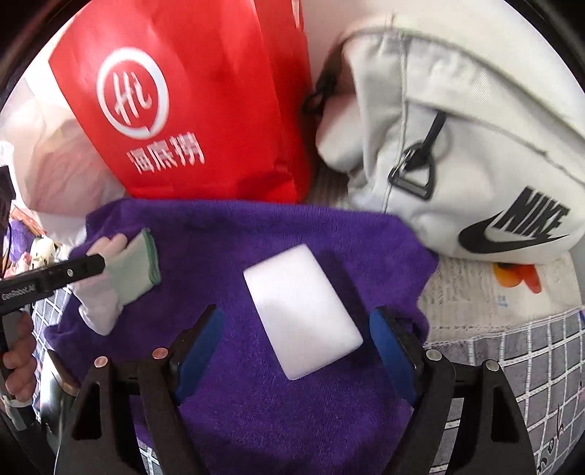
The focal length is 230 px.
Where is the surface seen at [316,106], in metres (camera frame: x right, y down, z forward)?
(0.017, -0.128, 0.174)

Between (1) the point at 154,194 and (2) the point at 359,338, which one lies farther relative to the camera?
(1) the point at 154,194

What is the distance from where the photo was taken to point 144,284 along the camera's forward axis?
7.32 inches

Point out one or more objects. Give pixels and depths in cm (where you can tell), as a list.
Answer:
- grey checked cloth (541,358)
- white sponge (302,311): 13.3 cm
- pale grey Nike bag (475,146): 9.6 cm

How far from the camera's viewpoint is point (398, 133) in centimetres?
12.6

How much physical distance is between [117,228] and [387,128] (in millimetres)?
299

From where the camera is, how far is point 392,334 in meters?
0.08

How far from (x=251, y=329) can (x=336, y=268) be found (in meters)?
0.08

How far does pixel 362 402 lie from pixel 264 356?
0.248 feet

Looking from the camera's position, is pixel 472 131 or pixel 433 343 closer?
pixel 472 131

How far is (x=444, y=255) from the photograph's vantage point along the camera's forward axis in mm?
174

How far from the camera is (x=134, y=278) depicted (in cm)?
18.3

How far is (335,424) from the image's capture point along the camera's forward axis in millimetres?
112

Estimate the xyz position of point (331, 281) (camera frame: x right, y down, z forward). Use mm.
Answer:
(24, 23, 155)

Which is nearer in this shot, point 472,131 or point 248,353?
point 472,131

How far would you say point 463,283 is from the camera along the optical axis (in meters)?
0.16

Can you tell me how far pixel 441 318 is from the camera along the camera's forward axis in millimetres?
146

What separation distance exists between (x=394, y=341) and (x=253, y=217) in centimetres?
14.2
